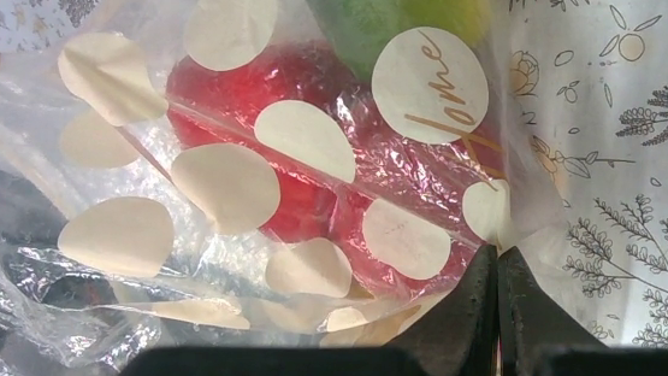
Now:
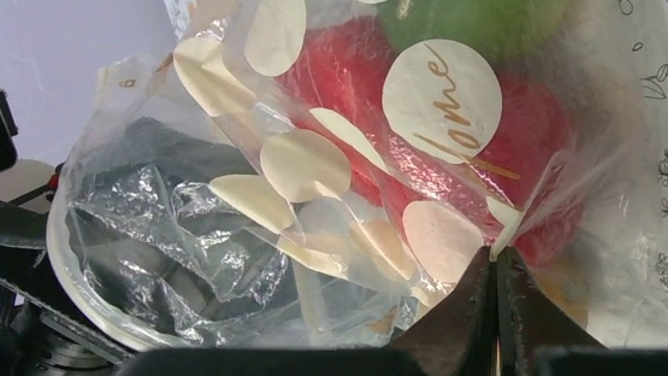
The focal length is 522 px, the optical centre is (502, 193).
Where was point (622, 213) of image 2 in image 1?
[530, 262]
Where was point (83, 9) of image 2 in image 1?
out of view
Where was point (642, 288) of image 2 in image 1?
hidden
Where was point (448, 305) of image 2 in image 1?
on the gripper
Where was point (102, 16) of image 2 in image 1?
out of view
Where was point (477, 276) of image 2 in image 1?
on the gripper
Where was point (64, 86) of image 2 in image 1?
out of view
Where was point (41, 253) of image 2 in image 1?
out of view
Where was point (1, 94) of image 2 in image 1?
out of view
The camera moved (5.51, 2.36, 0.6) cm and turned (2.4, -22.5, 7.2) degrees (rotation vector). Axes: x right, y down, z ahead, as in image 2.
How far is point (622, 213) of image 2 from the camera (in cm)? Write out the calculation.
In image 1: (530, 262)
Lens distortion: small
Without the rotation = (530, 262) rotated by (-2.4, 22.5, -7.2) degrees = (764, 275)
Disparity in x = 764 - 622 = 142 px
Pixels from centre = 764 - 502 = 262 px
Depth = (focal length * move right - pixels from centre * move ahead) / disparity = (522 * 5.51 - 262 * 0.6) / 142 = (2876.22 - 157.2) / 142 = 2719.02 / 142 = 19.1 cm
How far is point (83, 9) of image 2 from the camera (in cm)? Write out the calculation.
In image 1: out of view, so can't triangulate
Depth ≈ 64.8 cm
